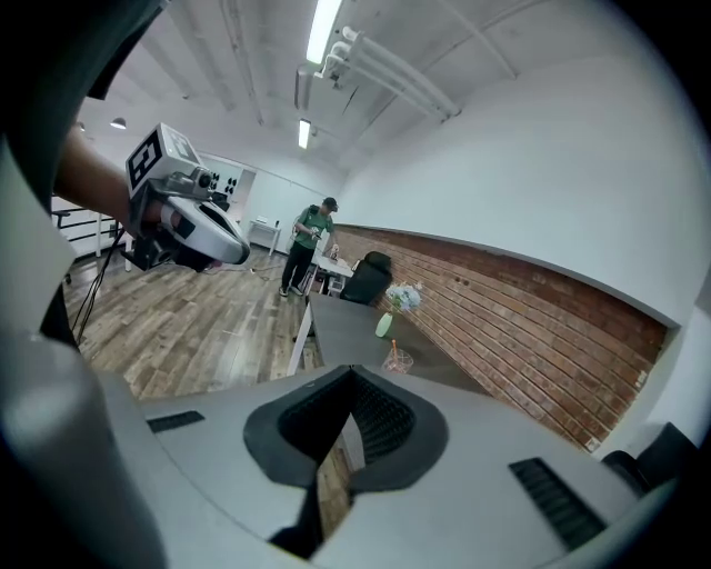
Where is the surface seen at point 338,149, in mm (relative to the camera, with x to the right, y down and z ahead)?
(-418, -3232, 3426)

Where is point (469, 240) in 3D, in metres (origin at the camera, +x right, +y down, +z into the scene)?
(0.663, -0.248, 0.857)

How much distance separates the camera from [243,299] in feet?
6.160

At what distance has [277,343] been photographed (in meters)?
1.470

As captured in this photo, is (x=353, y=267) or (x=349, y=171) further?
(x=349, y=171)

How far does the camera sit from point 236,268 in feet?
8.392

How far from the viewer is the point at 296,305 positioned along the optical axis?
7.755ft

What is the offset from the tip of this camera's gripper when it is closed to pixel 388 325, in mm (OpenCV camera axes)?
(171, 158, 714)

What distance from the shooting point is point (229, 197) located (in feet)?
15.417

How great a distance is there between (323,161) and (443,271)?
467.2cm

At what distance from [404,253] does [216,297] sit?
2.159 metres

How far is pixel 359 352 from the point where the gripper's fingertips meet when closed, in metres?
0.573

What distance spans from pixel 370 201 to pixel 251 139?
165.90 inches

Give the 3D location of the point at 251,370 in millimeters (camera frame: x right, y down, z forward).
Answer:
(-787, 664, 1071)

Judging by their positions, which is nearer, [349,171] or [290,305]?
[290,305]

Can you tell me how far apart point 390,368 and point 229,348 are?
1.332m

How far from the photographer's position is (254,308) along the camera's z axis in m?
1.821

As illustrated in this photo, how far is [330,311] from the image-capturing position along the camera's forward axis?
890 mm

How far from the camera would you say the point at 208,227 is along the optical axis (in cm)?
12.5

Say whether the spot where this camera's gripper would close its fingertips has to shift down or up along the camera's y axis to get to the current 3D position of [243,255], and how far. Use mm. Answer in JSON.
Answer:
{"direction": "up", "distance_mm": 81}

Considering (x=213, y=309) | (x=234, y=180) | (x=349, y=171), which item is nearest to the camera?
(x=213, y=309)

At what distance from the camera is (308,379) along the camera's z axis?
0.086 meters

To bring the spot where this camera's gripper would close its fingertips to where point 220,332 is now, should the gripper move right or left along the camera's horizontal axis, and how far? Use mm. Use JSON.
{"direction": "left", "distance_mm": 1203}

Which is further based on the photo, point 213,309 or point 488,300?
point 213,309

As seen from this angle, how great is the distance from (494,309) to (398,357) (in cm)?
63.4

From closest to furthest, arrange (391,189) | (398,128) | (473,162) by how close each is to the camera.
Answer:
(473,162)
(391,189)
(398,128)

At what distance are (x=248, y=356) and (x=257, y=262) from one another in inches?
102.80
